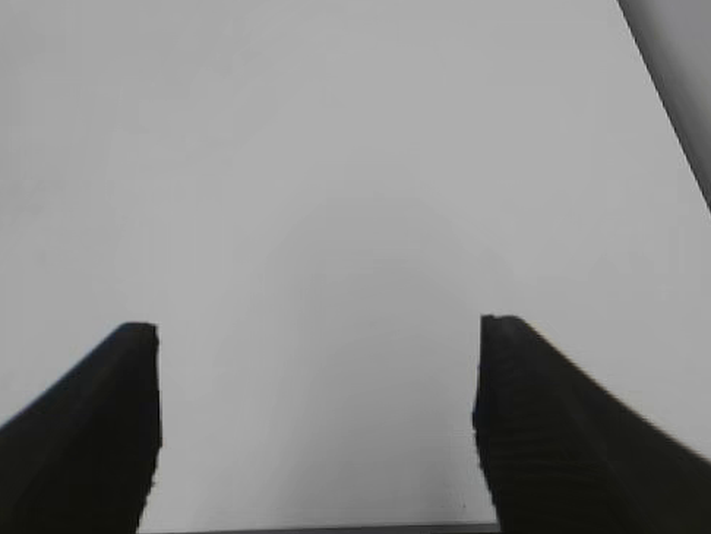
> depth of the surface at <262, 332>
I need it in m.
0.387m or so.
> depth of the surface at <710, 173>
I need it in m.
0.504m or so.
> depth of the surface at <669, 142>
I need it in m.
0.478m or so.
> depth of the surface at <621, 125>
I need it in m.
0.484m or so.
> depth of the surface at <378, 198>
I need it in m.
0.441m or so.
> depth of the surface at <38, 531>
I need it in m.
0.072m or so.
